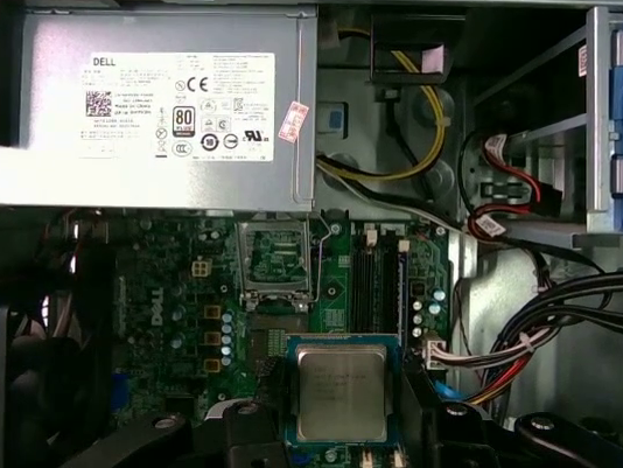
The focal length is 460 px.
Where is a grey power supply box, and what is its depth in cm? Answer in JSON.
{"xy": [177, 106], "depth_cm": 18.1}
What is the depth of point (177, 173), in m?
0.18
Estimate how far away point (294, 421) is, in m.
0.15
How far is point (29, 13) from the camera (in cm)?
18.2
